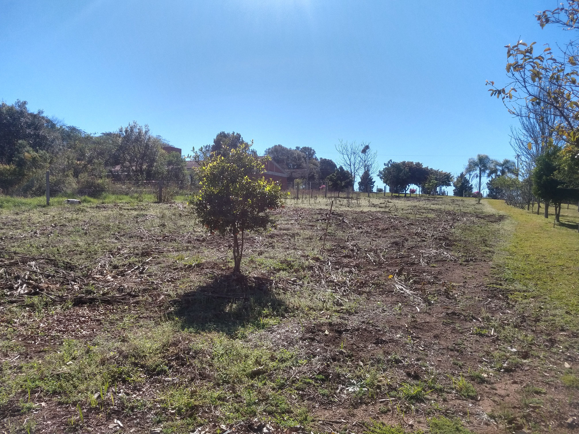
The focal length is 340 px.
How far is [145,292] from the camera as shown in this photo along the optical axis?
5.45 metres

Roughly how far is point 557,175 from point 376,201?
14.1m

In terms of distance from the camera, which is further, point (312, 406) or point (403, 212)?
point (403, 212)

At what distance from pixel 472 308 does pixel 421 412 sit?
3101mm

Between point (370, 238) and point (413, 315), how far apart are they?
19.4 feet

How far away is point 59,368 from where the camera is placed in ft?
10.5

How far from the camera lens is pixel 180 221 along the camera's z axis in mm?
11586

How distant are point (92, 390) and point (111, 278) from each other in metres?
3.33

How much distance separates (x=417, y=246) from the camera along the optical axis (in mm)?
9977

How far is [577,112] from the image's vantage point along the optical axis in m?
3.24

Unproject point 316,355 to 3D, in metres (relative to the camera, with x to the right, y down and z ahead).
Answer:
(0.29, 1.50, 3.73)

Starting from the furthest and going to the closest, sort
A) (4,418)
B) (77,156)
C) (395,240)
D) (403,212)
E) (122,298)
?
(77,156) → (403,212) → (395,240) → (122,298) → (4,418)

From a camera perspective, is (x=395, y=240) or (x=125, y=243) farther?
(x=395, y=240)

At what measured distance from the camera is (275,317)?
4.82 m

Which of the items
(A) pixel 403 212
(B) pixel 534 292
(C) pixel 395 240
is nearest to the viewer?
(B) pixel 534 292

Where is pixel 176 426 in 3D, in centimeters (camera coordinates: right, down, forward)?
(-84, 154, 254)

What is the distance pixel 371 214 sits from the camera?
16766 millimetres

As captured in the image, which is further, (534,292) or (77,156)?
(77,156)

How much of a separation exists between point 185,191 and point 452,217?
49.4 feet

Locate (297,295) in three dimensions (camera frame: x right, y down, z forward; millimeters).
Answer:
(141, 1328, 5801)

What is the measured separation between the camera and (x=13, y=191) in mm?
16734

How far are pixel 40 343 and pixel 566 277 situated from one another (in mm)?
8978

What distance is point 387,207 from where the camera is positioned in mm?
22016
